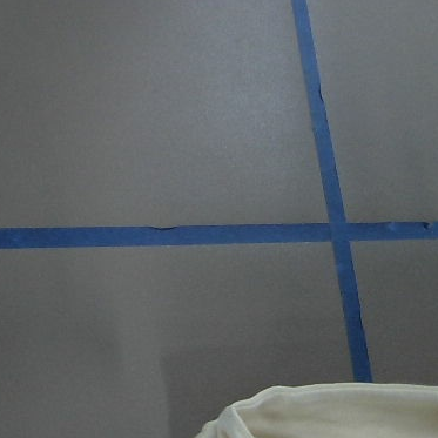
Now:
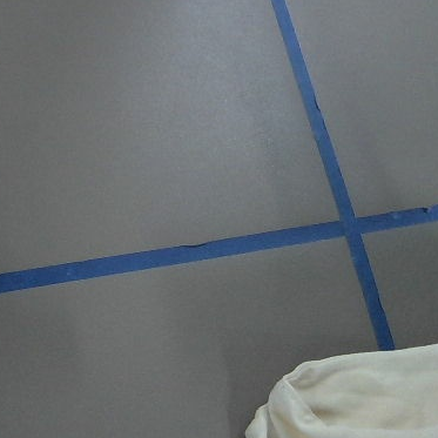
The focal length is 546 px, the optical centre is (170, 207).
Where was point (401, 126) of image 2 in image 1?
[411, 130]
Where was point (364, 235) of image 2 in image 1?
[353, 243]
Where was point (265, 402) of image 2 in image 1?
[215, 418]
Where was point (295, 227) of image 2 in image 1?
[277, 223]
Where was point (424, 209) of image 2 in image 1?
[424, 224]
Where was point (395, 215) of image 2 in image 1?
[391, 226]
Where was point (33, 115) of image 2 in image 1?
[5, 63]
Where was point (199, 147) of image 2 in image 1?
[183, 122]
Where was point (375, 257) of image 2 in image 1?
[362, 269]
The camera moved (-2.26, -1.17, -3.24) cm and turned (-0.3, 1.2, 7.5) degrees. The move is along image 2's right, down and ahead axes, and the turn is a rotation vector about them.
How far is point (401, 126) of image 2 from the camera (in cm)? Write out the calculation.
In image 1: (411, 130)
Lens distortion: small
With the camera's turn undone = (411, 130) rotated by (0.3, -1.2, -7.5) degrees = (386, 98)
Disparity in y = 98 − 126 = -28 px
Pixels from centre = 98 − 207 = -109 px
Depth = (focal length × move down − pixels from centre × move ahead) ÷ disparity = (546 × (-1.17) − (-109) × (-3.24)) ÷ (-28) = (-638.82 − 353.16) ÷ (-28) = -991.98 ÷ (-28) = 35.4 cm
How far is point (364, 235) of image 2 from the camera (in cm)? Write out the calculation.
In image 1: (353, 243)
Lens distortion: small
With the camera's turn undone = (353, 243) rotated by (0.3, -1.2, -7.5) degrees = (343, 217)
Disparity in x = 343 − 364 = -21 px
Pixels from centre = 343 − 170 = 173 px
Depth = (focal length × move right − pixels from centre × move ahead) ÷ disparity = (546 × (-2.26) − 173 × (-3.24)) ÷ (-21) = (-1233.96 − (-560.52)) ÷ (-21) = -673.44 ÷ (-21) = 32.1 cm
